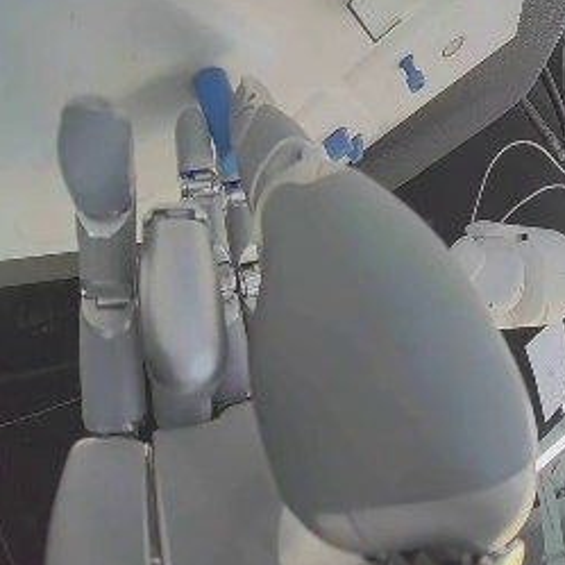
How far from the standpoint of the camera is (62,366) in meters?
0.64

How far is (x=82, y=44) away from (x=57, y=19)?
14 millimetres

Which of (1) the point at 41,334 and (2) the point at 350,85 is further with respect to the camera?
(1) the point at 41,334

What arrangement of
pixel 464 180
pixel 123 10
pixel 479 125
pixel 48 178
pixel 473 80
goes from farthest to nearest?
pixel 464 180
pixel 479 125
pixel 473 80
pixel 48 178
pixel 123 10

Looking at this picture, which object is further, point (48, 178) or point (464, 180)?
point (464, 180)

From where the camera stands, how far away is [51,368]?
62.3 centimetres

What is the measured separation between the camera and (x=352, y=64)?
0.17 m

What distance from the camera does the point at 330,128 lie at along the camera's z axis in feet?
0.80

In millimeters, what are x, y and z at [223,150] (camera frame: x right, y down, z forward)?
(-25, -43, 121)

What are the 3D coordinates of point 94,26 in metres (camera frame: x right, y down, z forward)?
(-0.071, -0.070, 0.083)

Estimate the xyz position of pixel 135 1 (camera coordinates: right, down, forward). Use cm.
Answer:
(-5.6, -7.7, 8.3)

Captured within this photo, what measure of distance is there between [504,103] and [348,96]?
483 millimetres

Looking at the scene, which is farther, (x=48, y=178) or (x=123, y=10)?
(x=48, y=178)

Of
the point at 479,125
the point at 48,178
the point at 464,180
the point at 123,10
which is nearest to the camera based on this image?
the point at 123,10

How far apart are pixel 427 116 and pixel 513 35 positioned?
0.14 meters

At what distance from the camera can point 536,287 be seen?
11.40 inches

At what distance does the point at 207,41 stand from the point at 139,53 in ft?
0.10

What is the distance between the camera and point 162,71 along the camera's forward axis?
0.392ft

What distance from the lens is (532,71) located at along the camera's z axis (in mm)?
352

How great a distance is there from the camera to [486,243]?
298mm

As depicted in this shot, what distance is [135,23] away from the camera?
92 mm

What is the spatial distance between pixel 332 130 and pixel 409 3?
0.14m

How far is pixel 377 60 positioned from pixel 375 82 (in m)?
0.03
